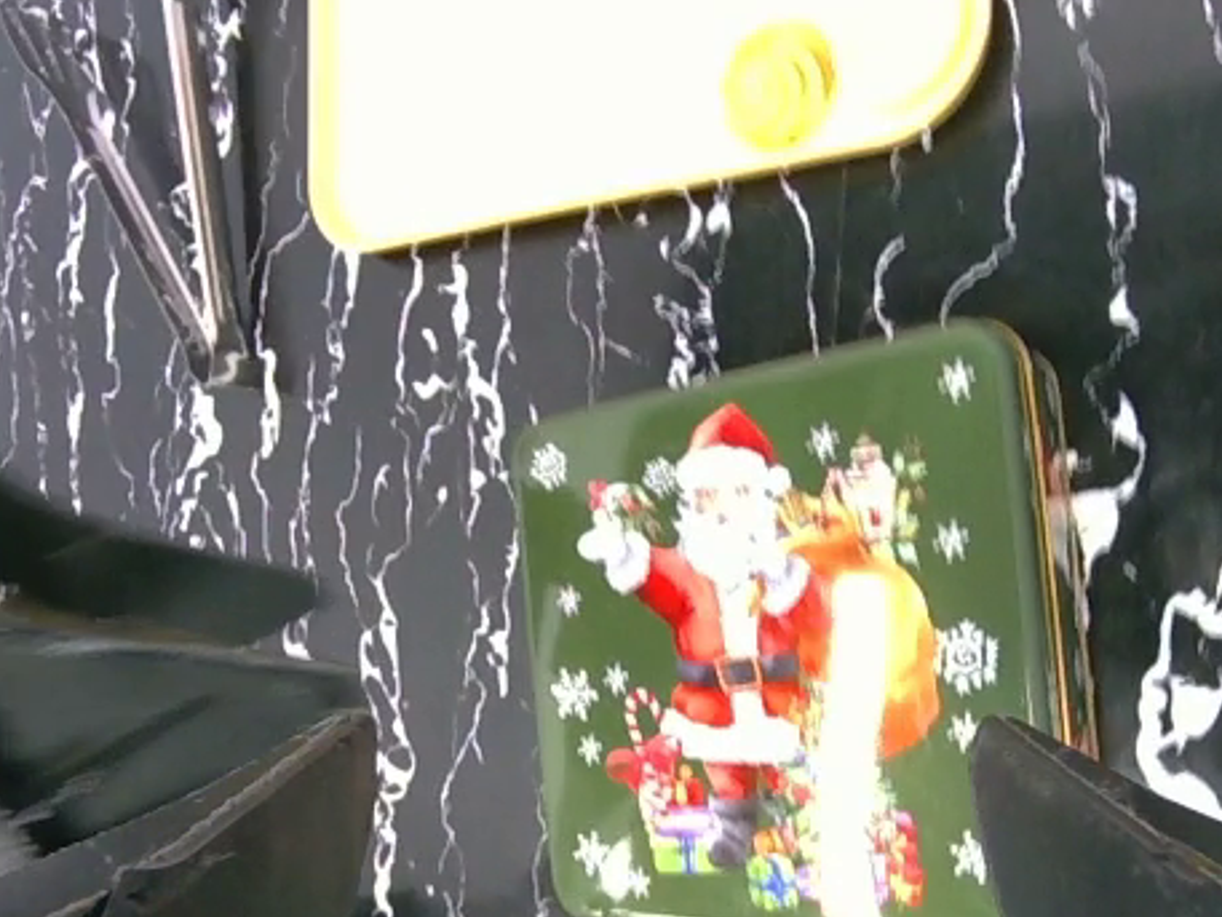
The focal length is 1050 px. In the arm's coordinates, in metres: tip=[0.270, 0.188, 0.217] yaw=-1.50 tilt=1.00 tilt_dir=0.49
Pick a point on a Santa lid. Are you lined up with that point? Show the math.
Santa lid: pixel (728, 447)
Spot straight below the gripper: (983, 683)
Gap right in the image ≈ -0.073 m
Gap up in the image ≈ 0.067 m
Image right, in the arm's axes = (cos(yaw), sin(yaw)) = (cos(-1.50), sin(-1.50)) = (0.071, -0.997)
Image up, in the arm's axes = (-sin(yaw), cos(yaw)) = (0.997, 0.071)
Move = gap right × image right + gap up × image up = -0.073 × (0.071, -0.997) + 0.067 × (0.997, 0.071) = (0.062, 0.078) m
Goal = tip + move = (0.270, 0.188) + (0.062, 0.078) = (0.332, 0.266) m
Length of the move = √(0.062² + 0.078²) = 0.100 m
Lined up (within 0.02 m)? 0.100 ≥ 0.02, so no
